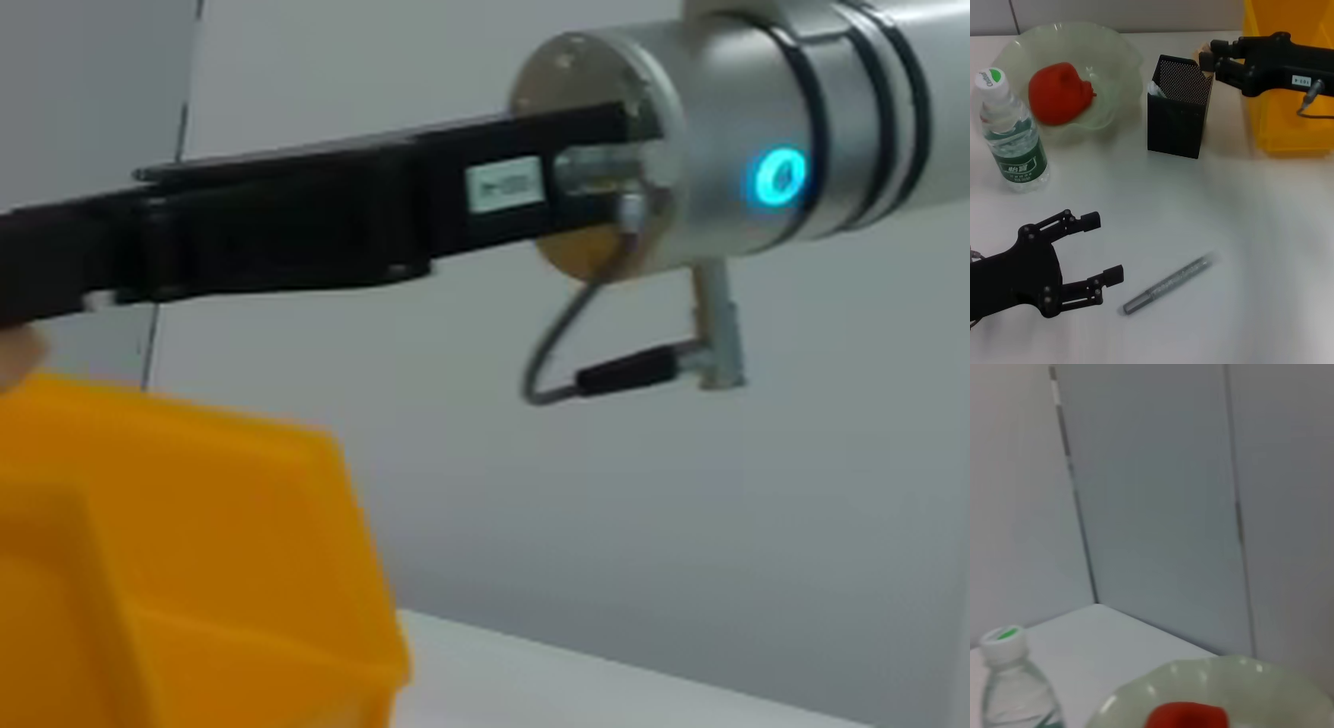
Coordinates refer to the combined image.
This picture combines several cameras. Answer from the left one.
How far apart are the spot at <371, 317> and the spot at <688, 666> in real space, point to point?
roughly 22.3cm
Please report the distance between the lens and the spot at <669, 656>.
Roughly 93.4cm.
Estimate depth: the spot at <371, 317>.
Somewhere near 93.3cm.
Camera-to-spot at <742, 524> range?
The depth is 92.6cm.
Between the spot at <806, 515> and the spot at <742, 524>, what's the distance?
That's roughly 3.0cm.
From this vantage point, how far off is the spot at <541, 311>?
92.5cm or so.
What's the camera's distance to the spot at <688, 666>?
93.4cm.
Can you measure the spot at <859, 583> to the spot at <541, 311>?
The distance is about 19.5cm.
